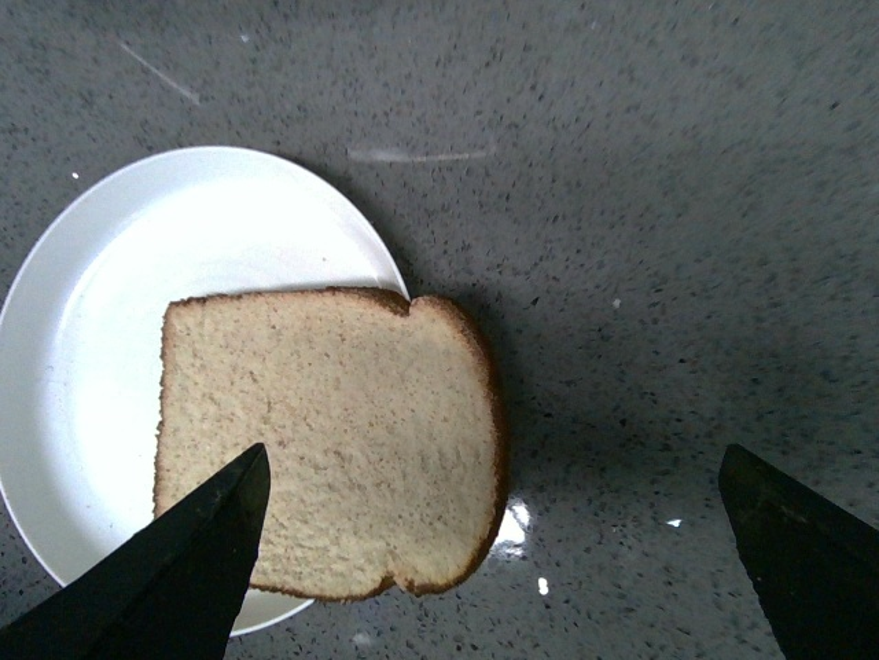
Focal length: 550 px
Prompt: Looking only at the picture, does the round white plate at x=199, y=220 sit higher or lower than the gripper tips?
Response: higher

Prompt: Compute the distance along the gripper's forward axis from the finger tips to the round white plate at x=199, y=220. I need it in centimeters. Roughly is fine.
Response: 14 cm

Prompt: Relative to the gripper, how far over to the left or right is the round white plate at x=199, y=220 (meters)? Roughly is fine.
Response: left by 0.11 m

